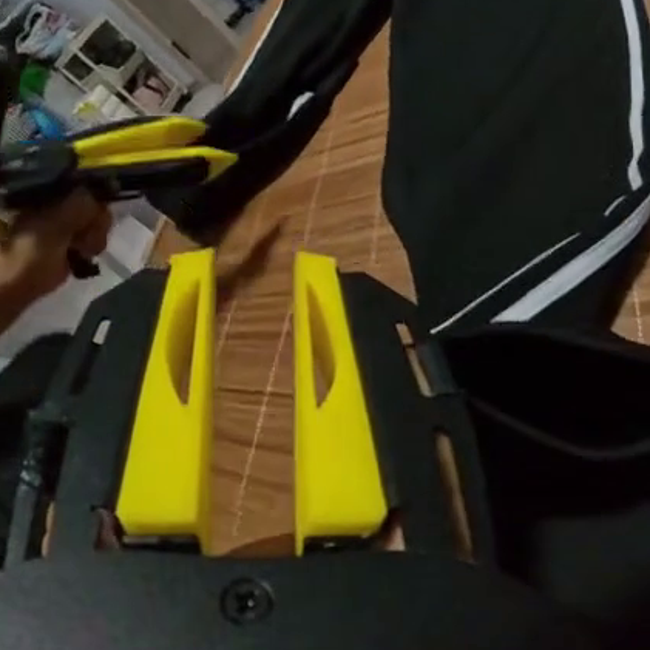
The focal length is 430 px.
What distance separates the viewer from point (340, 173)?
1.440 feet

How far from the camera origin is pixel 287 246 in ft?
1.441

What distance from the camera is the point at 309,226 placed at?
0.434 meters

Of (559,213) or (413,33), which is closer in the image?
(559,213)

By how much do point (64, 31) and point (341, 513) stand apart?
11.696 feet

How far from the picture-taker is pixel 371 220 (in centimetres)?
38.8

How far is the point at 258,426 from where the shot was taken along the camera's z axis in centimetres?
36.7

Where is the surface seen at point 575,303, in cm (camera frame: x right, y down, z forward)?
(14.3, -0.9, 22.7)

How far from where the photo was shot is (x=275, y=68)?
1.925 ft

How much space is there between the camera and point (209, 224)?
540 mm

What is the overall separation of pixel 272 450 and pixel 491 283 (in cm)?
21.3

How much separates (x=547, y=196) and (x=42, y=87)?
3.444 metres

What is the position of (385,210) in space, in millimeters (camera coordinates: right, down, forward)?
(56, -102, 380)

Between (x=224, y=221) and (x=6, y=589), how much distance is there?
1.706ft

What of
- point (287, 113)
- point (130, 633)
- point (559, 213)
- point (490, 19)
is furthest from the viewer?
point (287, 113)

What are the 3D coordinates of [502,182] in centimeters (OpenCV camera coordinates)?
(14.2, -10.7, 31.5)

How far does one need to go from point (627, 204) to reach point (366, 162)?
0.862ft

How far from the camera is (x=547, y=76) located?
32.8 cm

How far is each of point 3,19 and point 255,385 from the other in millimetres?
3715

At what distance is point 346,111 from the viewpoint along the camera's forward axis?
0.477 metres

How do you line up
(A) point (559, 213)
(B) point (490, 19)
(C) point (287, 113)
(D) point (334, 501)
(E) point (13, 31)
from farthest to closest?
(E) point (13, 31)
(C) point (287, 113)
(B) point (490, 19)
(A) point (559, 213)
(D) point (334, 501)

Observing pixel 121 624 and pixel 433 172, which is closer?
pixel 121 624

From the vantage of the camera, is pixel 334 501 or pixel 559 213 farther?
pixel 559 213
